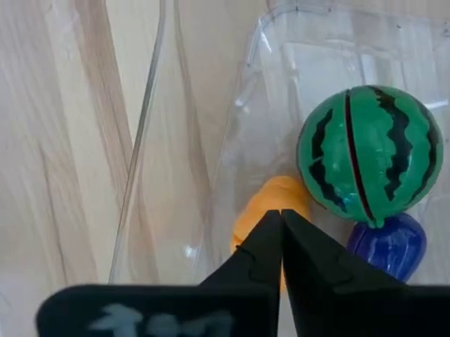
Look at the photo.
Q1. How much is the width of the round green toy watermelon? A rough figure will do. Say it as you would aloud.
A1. Two inches.

